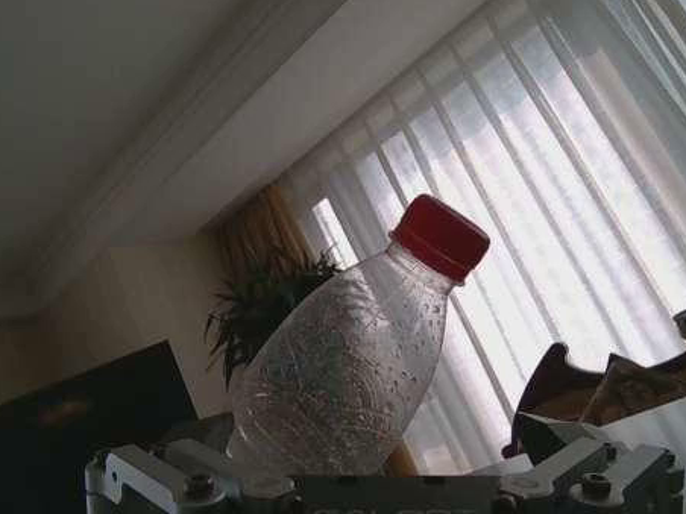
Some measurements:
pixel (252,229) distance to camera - 3.2 metres
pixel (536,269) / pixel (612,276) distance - 0.3 metres
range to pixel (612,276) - 2.3 metres
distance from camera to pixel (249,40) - 2.1 metres
